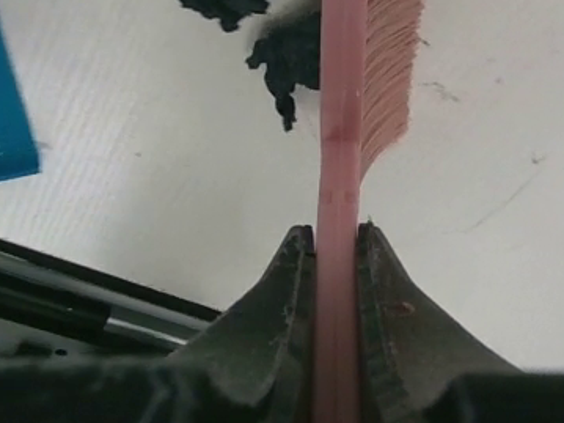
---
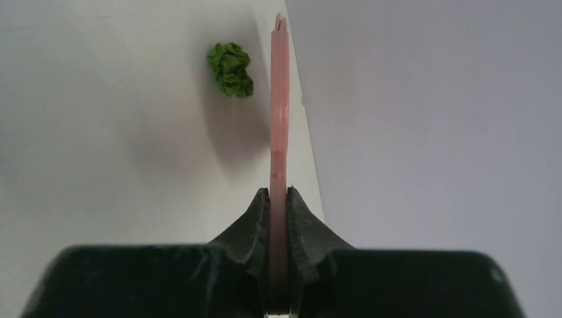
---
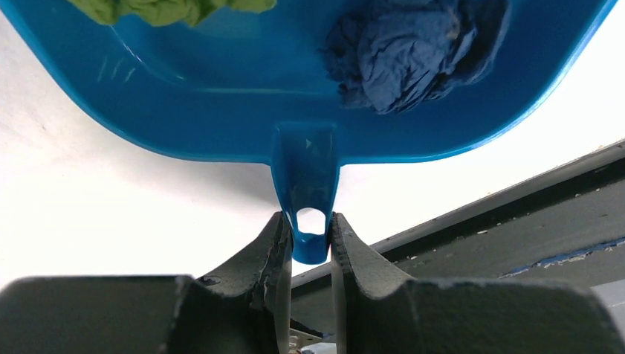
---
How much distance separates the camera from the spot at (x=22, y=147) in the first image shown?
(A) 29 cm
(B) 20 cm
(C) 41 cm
(A) 29 cm
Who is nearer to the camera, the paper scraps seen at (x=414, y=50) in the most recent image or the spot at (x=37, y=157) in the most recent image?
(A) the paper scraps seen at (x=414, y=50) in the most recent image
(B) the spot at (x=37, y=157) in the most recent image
(A) the paper scraps seen at (x=414, y=50) in the most recent image
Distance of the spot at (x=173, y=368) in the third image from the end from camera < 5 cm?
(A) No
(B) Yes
(B) Yes
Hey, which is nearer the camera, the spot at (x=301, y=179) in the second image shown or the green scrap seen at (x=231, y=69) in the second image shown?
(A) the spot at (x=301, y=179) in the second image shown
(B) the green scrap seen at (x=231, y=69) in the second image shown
(B) the green scrap seen at (x=231, y=69) in the second image shown
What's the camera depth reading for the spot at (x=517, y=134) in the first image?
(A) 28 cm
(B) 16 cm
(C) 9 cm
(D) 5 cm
(A) 28 cm
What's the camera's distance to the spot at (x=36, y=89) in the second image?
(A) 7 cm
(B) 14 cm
(B) 14 cm
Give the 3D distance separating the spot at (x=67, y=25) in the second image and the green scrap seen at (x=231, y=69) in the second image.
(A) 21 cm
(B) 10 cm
(B) 10 cm
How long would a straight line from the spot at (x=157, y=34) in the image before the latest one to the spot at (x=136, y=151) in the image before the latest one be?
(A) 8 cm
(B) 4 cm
(A) 8 cm
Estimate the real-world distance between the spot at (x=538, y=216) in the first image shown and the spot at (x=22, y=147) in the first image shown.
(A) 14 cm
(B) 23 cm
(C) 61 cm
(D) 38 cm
(B) 23 cm
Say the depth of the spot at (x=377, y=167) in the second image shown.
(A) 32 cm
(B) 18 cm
(A) 32 cm
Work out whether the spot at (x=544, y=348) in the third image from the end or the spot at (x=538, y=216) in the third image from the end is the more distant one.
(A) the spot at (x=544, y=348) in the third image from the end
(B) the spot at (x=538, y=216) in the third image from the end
(A) the spot at (x=544, y=348) in the third image from the end
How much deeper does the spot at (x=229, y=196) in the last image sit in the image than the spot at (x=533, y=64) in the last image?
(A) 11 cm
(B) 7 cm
(B) 7 cm
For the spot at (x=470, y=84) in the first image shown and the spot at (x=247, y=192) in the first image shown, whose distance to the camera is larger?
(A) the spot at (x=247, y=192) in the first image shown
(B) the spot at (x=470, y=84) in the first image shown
(A) the spot at (x=247, y=192) in the first image shown
